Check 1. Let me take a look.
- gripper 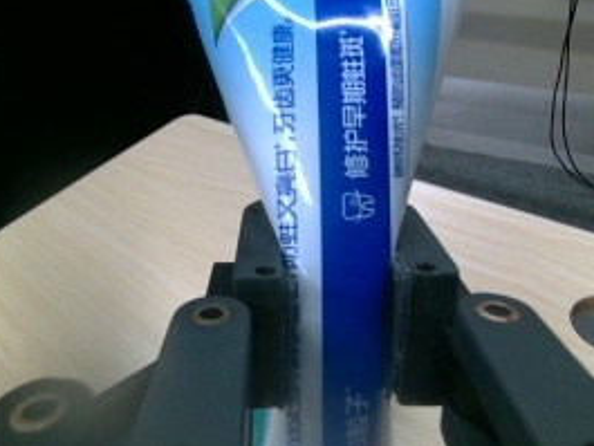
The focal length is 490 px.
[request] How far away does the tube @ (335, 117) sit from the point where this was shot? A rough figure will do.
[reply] 8 cm, roughly.
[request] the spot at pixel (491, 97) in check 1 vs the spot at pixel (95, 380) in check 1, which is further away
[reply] It's the spot at pixel (491, 97) in check 1.
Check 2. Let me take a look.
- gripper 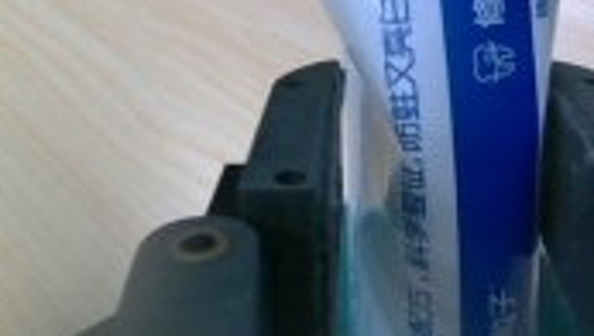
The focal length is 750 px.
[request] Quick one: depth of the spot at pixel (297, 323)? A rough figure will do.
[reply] About 8 cm.
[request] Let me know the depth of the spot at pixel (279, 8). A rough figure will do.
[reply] I'd say 35 cm.
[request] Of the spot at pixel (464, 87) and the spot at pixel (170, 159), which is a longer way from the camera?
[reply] The spot at pixel (170, 159) lies farther out.
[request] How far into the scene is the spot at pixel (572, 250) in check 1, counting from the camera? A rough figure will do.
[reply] The spot at pixel (572, 250) in check 1 sits about 39 cm away.
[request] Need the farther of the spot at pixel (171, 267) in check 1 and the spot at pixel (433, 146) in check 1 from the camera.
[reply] That would be the spot at pixel (433, 146) in check 1.
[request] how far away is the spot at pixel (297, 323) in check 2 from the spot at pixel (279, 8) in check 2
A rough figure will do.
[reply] Around 28 cm.
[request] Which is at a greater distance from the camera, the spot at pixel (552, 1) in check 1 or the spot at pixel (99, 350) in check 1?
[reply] The spot at pixel (552, 1) in check 1 is more distant.
